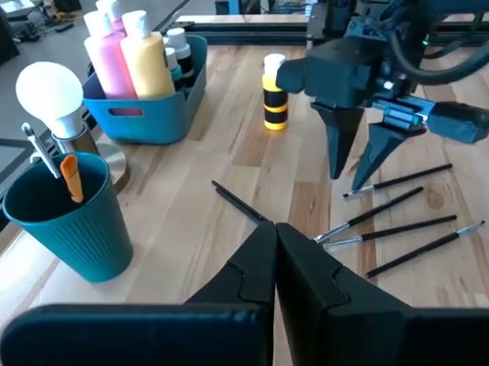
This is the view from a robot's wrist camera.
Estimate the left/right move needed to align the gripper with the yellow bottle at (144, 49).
13.0 cm left
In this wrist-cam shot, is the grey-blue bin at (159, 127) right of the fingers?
no
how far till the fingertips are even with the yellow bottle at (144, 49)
around 31.3 cm
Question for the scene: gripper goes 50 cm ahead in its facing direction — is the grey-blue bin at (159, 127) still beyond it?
no
